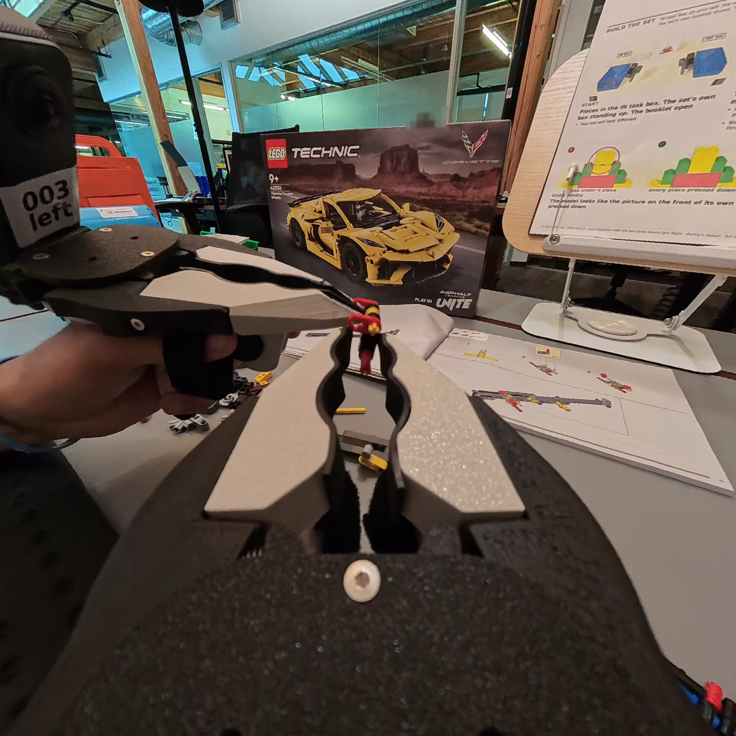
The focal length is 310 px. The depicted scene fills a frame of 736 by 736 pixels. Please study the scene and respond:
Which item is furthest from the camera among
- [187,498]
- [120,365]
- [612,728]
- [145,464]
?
[145,464]

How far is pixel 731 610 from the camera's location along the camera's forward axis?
0.544 ft

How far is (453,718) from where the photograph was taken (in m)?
0.037

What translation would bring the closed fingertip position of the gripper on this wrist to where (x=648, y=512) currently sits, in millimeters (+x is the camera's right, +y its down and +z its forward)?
(196, 116, 63)

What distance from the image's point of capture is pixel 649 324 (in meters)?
0.482

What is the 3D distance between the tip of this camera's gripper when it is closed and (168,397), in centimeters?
13.3

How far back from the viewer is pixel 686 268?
333mm

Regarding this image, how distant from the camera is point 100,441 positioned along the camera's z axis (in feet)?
0.901

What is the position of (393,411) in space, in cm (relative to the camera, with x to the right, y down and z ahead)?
(0.9, 1.5, 10.8)

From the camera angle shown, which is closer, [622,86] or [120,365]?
[120,365]

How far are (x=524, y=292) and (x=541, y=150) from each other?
2642mm

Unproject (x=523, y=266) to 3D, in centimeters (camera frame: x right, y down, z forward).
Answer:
(178.3, -116.0, 353.4)

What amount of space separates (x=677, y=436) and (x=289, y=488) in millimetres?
359

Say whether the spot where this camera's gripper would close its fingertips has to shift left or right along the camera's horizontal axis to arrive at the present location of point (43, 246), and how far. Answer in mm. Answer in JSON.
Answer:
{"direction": "left", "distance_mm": 158}

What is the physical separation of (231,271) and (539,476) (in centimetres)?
17.1

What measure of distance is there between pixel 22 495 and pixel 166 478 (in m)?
0.232

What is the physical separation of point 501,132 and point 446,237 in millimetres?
137

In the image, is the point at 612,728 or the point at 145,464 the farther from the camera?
the point at 145,464

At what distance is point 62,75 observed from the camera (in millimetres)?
126

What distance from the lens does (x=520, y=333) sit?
1.542 ft

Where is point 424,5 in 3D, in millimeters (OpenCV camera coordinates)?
(585, -3778, 3219)

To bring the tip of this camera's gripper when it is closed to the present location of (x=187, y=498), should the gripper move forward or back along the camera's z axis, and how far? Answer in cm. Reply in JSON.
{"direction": "back", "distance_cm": 8.6}

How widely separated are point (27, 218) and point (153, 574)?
0.179m

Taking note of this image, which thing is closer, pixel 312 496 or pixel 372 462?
pixel 312 496

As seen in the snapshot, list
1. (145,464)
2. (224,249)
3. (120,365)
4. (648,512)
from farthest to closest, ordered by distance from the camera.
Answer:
(145,464) > (648,512) > (224,249) > (120,365)

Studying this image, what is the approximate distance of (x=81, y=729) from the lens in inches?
1.44

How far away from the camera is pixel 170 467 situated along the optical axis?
25.0 centimetres
